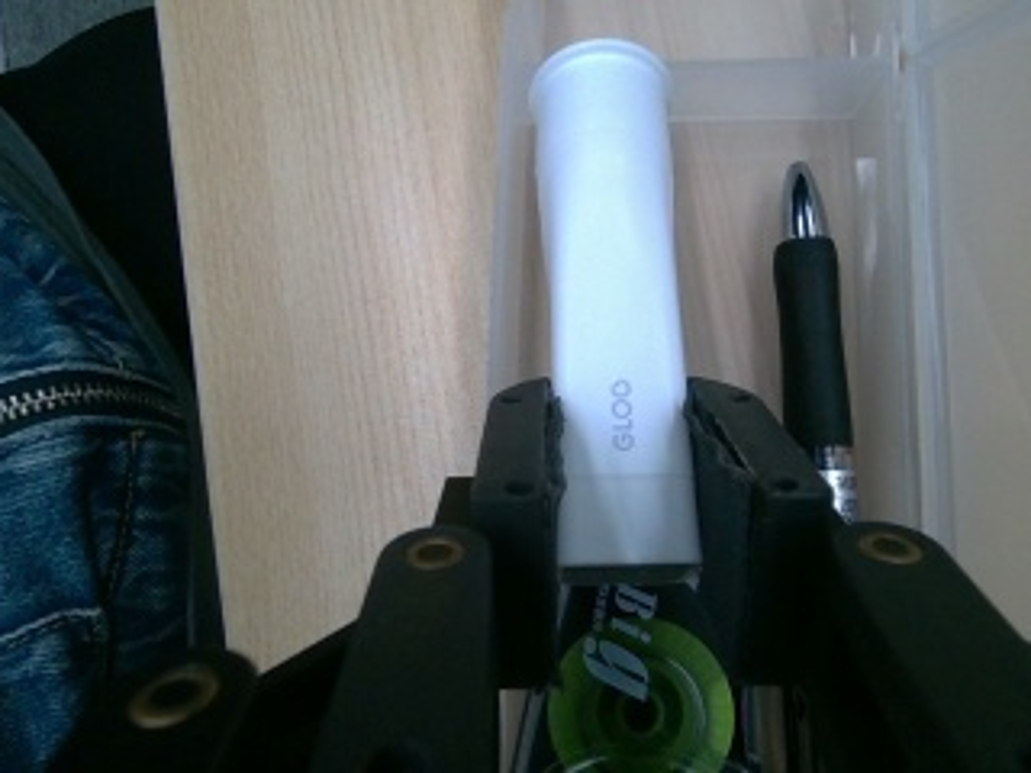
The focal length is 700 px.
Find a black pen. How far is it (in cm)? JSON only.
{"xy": [819, 426], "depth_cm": 12.7}
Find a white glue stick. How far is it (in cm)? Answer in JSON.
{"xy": [600, 85], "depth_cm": 10.7}
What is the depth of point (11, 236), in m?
0.20
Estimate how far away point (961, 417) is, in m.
0.13
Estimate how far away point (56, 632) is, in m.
0.15
